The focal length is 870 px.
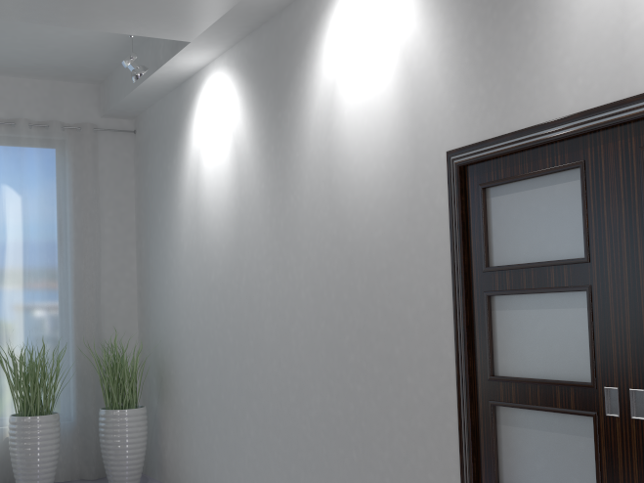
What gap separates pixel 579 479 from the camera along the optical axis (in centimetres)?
320

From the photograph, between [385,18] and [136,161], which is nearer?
[385,18]

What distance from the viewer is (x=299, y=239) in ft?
16.6

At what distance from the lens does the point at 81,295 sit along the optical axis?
7450 millimetres

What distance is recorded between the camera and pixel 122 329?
25.2 feet

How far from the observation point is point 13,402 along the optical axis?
23.3ft

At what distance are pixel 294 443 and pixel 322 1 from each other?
2530 millimetres

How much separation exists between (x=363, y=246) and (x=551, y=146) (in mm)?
1346

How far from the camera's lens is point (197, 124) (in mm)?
6474

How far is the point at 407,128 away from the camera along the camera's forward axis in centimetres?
412

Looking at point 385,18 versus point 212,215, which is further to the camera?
point 212,215

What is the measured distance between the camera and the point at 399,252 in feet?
13.6

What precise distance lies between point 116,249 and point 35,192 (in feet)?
2.86

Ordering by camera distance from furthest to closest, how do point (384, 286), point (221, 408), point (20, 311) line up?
point (20, 311)
point (221, 408)
point (384, 286)

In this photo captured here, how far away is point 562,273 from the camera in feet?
10.7

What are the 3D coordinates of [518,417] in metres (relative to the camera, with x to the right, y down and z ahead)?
(0.78, 0.71, 3.49)

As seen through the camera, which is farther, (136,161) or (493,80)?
(136,161)

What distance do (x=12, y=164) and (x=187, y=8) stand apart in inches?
114

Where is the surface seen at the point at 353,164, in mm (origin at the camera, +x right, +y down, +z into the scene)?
(160, -397, 4531)

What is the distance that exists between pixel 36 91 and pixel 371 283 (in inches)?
175

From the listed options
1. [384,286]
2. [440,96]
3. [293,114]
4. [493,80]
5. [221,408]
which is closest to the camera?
[493,80]

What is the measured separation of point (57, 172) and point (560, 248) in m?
5.24

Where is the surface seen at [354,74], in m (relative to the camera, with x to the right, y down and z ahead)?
(0.16, -0.86, 4.53)
